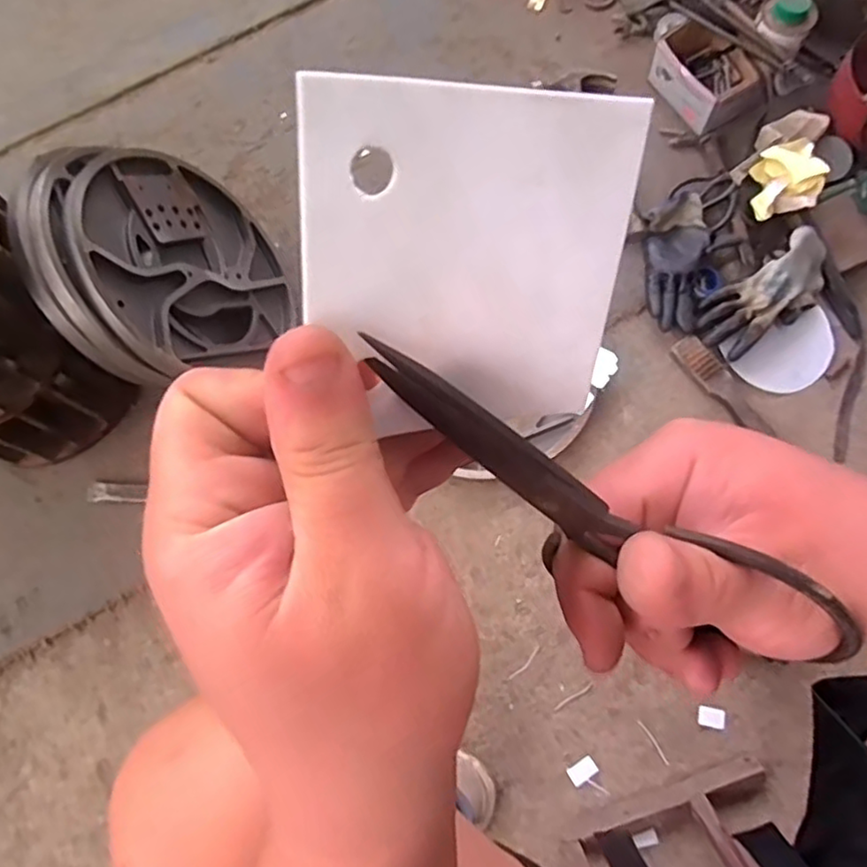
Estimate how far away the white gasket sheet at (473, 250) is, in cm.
16.9
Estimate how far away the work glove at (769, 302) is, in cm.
94.1
